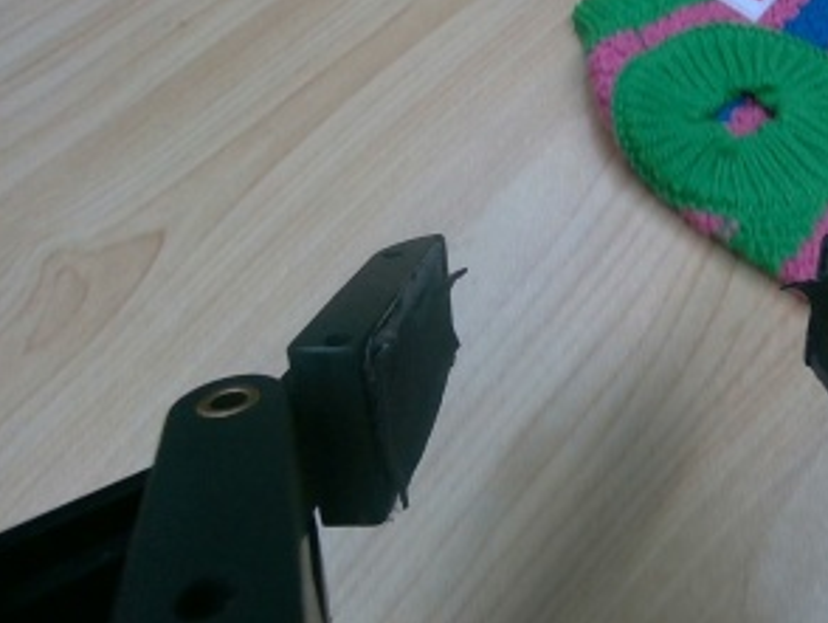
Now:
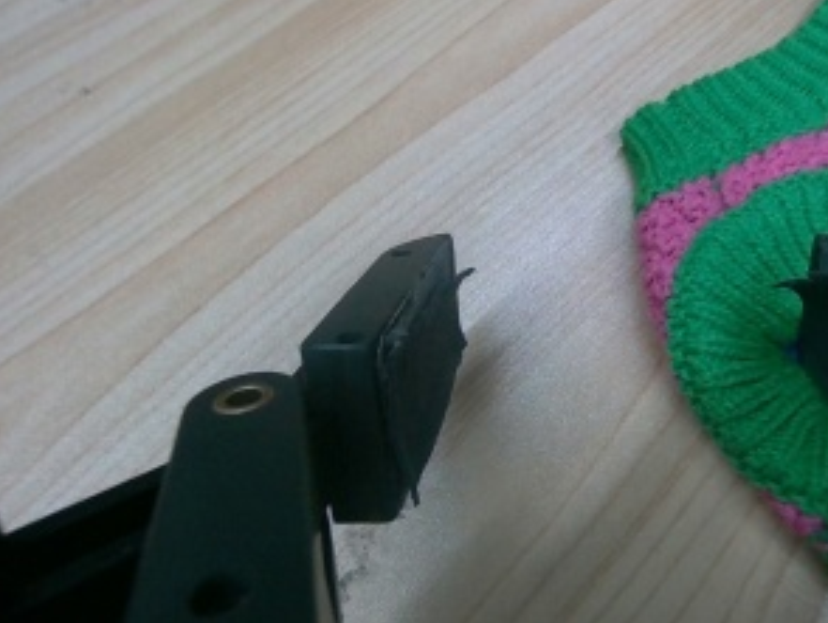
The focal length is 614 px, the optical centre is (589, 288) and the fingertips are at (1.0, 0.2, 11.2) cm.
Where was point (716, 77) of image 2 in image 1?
out of view
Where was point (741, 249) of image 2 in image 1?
[658, 71]
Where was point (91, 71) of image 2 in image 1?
[186, 10]
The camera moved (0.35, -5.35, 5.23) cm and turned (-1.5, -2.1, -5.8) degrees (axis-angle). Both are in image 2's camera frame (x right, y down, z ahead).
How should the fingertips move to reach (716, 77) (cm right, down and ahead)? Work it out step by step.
Match in image 1: out of view, so can't triangulate
Depth by eye ≈ 13.2 cm
Right of the camera = (x - centre x) · depth / focal length = (716 - 589) · 13.2 / 614 = 2.7 cm
Down from the camera = (y - centre y) · depth / focal length = (77 - 288) · 13.2 / 614 = -4.5 cm
Offset = (right, down, depth) - fingertips = (2.7, -4.5, 13.2) - (1.0, 0.2, 11.2) = (1.7, -4.7, 2.0) cm
Is that point where the fingertips would close? no
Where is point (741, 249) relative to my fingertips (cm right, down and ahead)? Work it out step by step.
Match in image 1: (658, 71)
Lens distortion: small
With the camera's turn undone = (658, 71) rotated by (1.5, 2.1, 5.8) degrees = (704, 61)
Disparity in y = 61 - 249 = -188 px
Pixels from centre = 61 - 288 = -227 px
Depth = (focal length · move down - pixels from centre · move ahead) / disparity = (614 · (-5.35) - (-227) · 5.23) / (-188) = (-3284.9 - (-1187.21)) / (-188) = -2097.69 / (-188) = 11.2 cm
Right of the camera = (x - centre x) · depth / focal length = (741 - 589) · 11.2 / 614 = 2.8 cm
Down from the camera = (y - centre y) · depth / focal length = (249 - 288) · 11.2 / 614 = -0.7 cm
Offset = (right, down, depth) - fingertips = (2.8, -0.7, 11.2) - (1.0, 0.2, 11.2) = (1.8, -0.9, 0.0) cm
Is that point where the fingertips would close? yes
